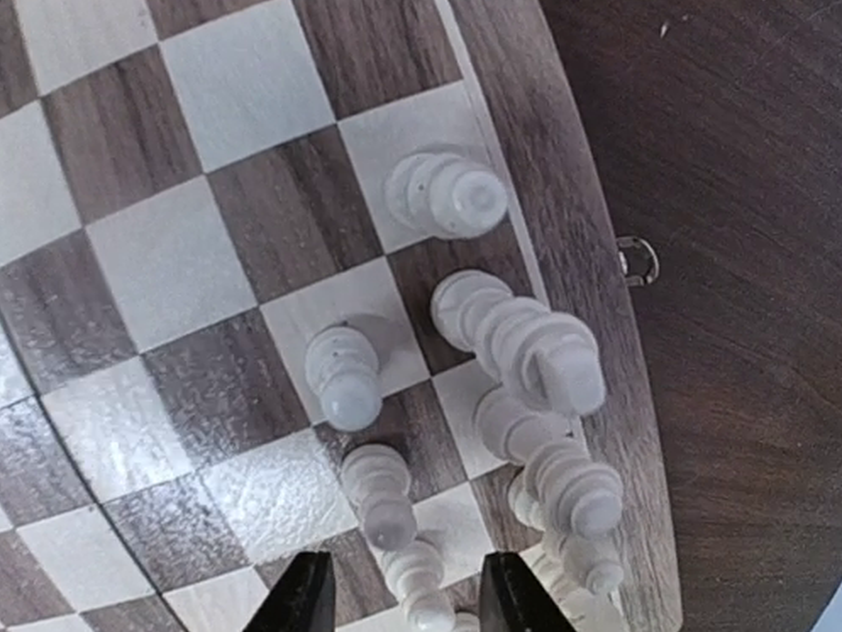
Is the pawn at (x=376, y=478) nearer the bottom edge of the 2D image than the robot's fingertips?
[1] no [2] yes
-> 1
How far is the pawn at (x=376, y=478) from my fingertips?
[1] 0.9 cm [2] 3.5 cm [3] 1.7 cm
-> 2
